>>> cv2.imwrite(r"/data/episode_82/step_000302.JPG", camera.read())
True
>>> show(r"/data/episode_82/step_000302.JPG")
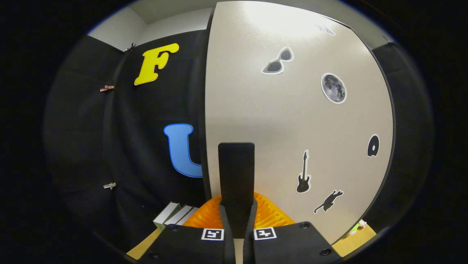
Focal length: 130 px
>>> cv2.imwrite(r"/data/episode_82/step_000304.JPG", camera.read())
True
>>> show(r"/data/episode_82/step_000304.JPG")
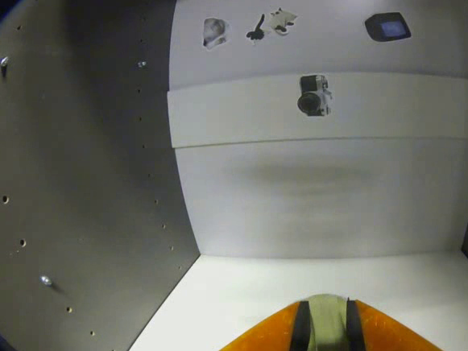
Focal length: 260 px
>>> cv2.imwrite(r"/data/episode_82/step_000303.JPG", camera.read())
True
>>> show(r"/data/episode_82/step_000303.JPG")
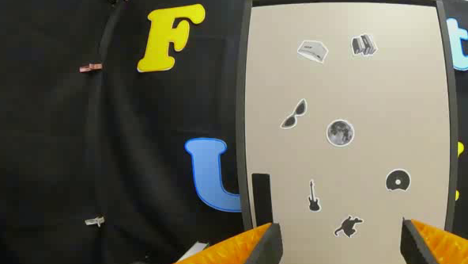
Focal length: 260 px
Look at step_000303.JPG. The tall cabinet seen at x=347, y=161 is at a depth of 14.9 in.
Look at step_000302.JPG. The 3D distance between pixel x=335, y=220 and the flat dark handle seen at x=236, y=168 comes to 8.7 in.
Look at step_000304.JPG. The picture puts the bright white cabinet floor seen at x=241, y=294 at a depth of 10.0 in.
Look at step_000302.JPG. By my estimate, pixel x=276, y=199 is 5.3 in from the camera.
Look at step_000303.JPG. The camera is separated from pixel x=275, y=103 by 16.7 in.
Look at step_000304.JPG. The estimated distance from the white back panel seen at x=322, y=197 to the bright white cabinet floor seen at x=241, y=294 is 5.8 in.
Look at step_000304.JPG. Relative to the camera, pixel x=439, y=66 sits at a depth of 7.2 in.
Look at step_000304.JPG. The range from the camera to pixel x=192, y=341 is 7.6 in.
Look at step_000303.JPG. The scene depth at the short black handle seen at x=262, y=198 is 16.8 in.
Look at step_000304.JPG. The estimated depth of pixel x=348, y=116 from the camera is 9.1 in.
